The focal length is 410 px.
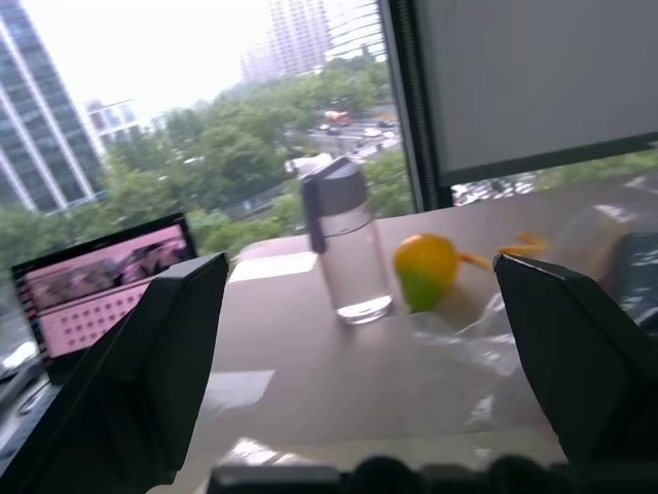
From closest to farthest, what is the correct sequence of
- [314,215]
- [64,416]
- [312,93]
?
[64,416]
[314,215]
[312,93]

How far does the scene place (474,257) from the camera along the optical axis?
459 millimetres

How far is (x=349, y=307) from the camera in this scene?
16.20 inches

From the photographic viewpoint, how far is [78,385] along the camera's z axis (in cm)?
6.5

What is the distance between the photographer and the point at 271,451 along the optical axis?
286 mm

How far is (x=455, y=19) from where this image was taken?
0.742m

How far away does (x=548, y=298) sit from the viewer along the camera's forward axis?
0.270 ft

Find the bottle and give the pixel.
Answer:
[344, 242]

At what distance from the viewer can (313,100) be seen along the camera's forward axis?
1102 mm

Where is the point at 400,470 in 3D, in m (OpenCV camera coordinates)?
(0.012, 0.038, 0.068)

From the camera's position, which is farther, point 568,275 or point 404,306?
point 404,306

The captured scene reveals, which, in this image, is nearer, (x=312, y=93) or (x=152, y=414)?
(x=152, y=414)

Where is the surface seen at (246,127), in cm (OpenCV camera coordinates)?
(-24.0, -35.3, 117.3)

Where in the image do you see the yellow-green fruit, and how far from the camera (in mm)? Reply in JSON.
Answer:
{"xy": [426, 270], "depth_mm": 405}

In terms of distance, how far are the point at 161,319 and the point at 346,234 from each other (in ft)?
1.068

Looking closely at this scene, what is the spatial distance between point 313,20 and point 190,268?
1.064 m

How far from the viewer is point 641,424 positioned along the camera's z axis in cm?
6.3

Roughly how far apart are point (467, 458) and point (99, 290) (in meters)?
0.573

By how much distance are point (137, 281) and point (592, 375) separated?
2.120ft
